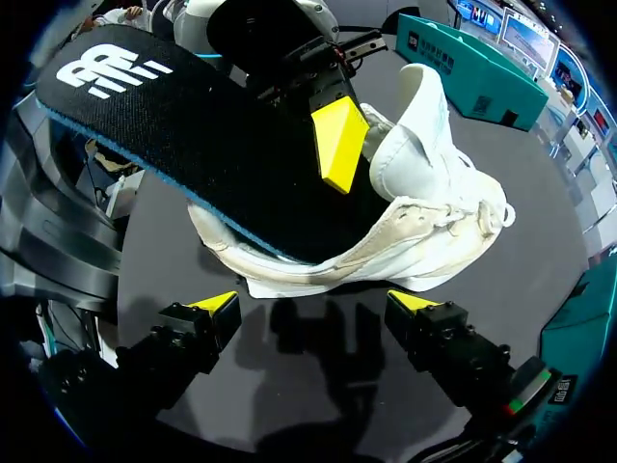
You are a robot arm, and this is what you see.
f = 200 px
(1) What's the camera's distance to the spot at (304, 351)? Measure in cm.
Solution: The depth is 15.8 cm.
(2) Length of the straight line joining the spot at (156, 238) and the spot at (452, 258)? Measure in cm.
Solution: I get 33.4 cm.
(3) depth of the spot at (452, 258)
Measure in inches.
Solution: 5.2 in.
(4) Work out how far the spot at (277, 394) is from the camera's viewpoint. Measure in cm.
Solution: The depth is 14.0 cm.
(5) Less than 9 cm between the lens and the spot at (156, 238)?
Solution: No
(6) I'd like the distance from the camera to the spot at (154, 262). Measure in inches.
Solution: Its depth is about 8.0 in.
